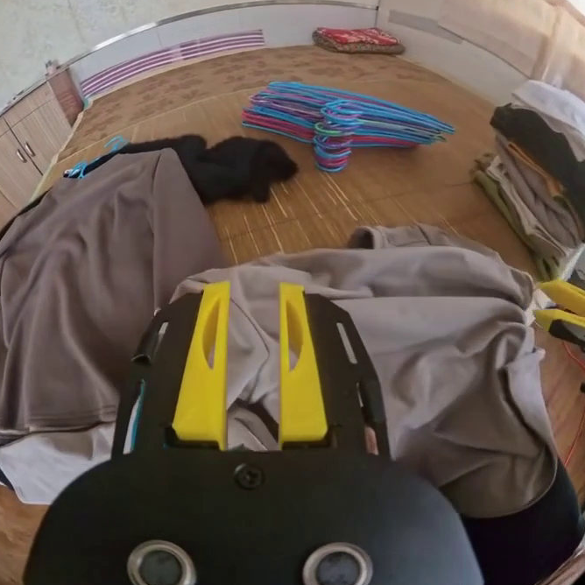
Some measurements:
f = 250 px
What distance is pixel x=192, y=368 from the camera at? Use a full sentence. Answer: The camera is separated from pixel x=192, y=368 by 75 mm.
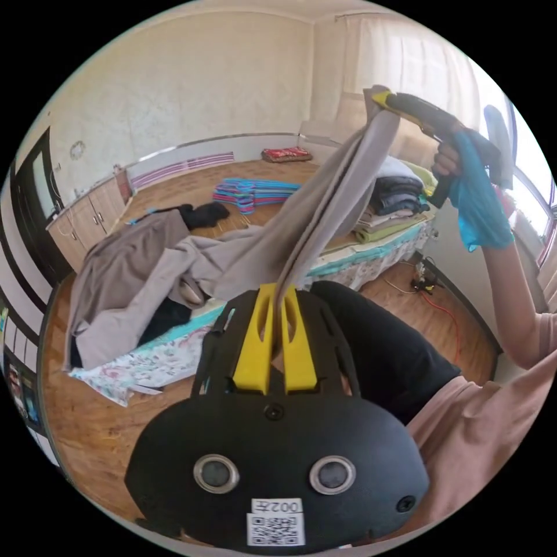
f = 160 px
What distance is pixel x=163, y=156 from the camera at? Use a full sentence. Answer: The camera is separated from pixel x=163, y=156 by 1228 mm.
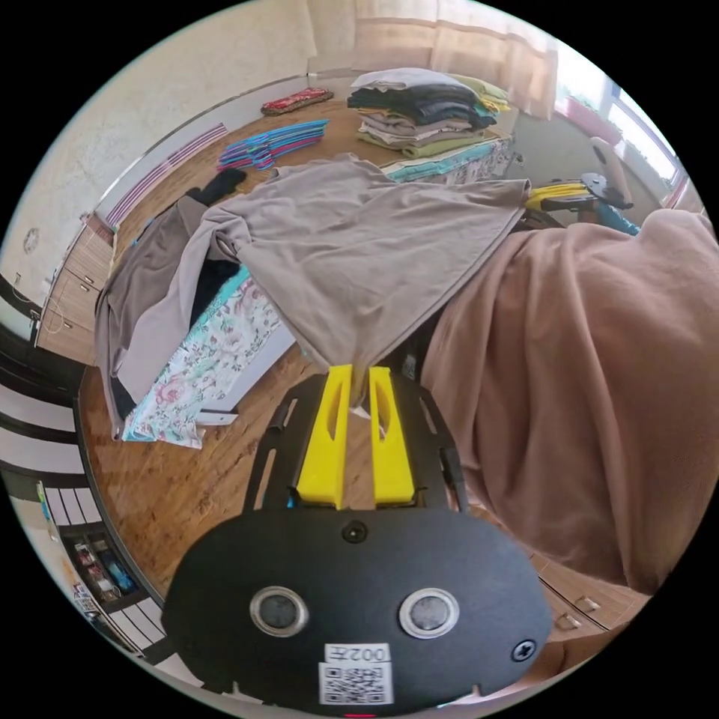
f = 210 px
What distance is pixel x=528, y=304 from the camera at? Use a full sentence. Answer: The camera is separated from pixel x=528, y=304 by 133 mm.
